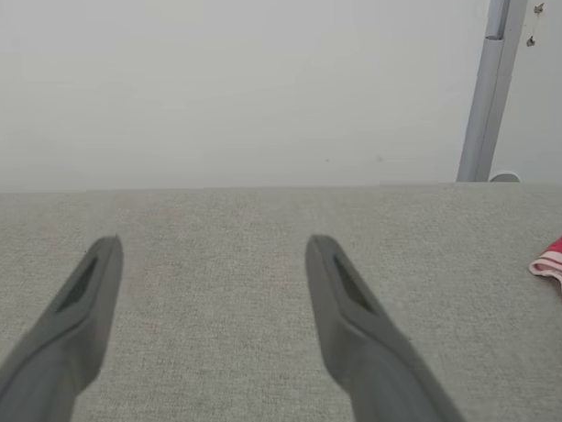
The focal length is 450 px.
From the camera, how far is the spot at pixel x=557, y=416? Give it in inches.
9.6 in

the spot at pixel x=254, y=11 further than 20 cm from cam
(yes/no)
yes

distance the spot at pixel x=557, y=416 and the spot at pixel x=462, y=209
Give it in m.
0.187 m

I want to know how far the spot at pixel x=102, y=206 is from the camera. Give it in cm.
39.6 cm

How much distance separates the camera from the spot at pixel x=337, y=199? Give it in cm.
40.9 cm

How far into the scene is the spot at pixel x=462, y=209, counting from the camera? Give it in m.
0.401 m

